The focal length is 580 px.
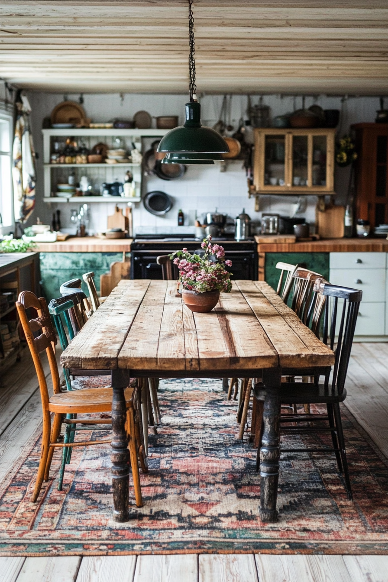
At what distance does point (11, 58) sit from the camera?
4668mm

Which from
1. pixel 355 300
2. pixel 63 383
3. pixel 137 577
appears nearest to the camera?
pixel 137 577

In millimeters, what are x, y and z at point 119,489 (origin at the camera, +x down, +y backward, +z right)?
(888, -2609, -333)

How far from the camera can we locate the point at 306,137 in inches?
244

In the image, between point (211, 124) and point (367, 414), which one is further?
point (211, 124)

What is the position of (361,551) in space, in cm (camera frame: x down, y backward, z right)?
(108, -242, 70)

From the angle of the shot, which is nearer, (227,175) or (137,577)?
(137,577)

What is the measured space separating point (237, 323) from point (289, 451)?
0.71 metres

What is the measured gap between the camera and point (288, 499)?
2.84 metres

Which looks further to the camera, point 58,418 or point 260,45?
point 260,45

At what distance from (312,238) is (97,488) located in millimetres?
4170

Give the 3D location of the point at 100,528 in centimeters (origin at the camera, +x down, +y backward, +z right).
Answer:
(105, -257, -41)

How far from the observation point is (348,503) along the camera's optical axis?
2805mm

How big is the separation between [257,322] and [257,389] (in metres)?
0.38

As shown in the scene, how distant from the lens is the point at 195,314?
3383mm

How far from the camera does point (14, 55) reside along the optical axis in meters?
4.55

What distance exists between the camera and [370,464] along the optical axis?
10.6 ft

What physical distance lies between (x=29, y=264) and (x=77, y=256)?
1.62ft

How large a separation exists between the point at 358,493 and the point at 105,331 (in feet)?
4.90

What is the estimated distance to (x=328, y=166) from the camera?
624cm

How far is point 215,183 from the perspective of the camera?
6652 mm

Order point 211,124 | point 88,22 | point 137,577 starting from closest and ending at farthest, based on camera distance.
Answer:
point 137,577, point 88,22, point 211,124

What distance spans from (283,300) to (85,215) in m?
3.39
